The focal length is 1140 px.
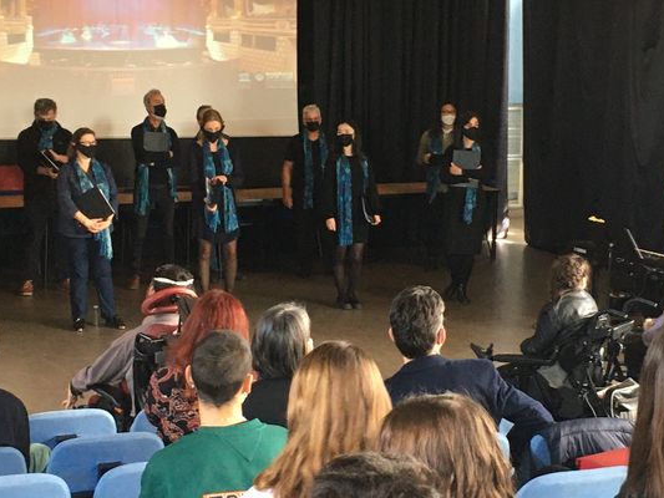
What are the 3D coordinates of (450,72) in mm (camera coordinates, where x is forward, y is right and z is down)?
(12140, 1264, -1883)

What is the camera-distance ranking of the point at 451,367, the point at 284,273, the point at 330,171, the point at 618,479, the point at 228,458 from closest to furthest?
the point at 228,458 → the point at 618,479 → the point at 451,367 → the point at 330,171 → the point at 284,273

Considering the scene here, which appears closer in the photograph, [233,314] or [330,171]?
[233,314]

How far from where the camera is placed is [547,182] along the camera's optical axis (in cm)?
1206

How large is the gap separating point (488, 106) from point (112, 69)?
4132mm

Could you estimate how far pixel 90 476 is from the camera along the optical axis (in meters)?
3.58

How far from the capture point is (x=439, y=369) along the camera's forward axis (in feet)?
12.2

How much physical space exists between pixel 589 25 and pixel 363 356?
9329 mm

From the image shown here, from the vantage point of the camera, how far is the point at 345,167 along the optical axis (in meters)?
8.61

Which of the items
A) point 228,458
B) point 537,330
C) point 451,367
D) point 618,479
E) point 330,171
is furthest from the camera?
point 330,171

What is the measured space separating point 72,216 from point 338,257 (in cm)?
211

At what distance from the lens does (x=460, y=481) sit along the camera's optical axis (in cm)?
180

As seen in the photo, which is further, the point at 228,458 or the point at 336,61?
the point at 336,61

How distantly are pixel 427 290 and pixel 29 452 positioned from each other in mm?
1465

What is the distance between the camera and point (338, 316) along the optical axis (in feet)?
28.3

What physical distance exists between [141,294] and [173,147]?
1232 mm

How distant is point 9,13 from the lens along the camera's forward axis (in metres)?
10.1

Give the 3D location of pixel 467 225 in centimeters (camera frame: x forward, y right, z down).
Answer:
(888, 106, -18)

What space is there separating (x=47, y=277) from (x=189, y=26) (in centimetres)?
279

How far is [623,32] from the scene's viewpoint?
10729 mm

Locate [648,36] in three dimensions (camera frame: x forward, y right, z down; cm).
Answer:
(1036, 289, -194)

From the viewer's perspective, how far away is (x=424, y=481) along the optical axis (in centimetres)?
134

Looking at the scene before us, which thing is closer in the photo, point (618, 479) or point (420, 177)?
point (618, 479)
